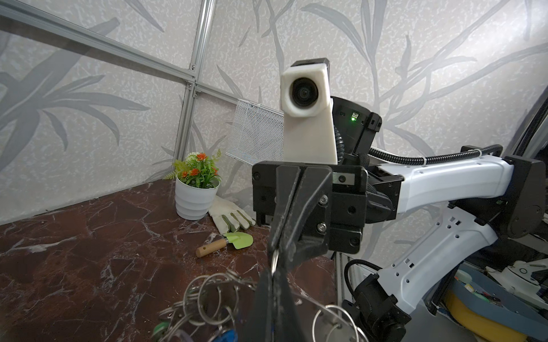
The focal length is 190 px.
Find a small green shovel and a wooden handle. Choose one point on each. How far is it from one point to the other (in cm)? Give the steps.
Small green shovel: pixel (240, 239), depth ≈ 58.0 cm
Wooden handle: pixel (202, 251), depth ≈ 48.2 cm
Difference across the image ≈ 7.9 cm
Depth difference = 58.0 - 48.2 = 9.8 cm
Total distance = √(difference across the image² + depth difference²) = √(7.9² + 9.8²) = 12.6 cm
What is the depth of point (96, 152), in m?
0.544
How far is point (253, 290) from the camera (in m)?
0.261
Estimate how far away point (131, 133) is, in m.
0.621
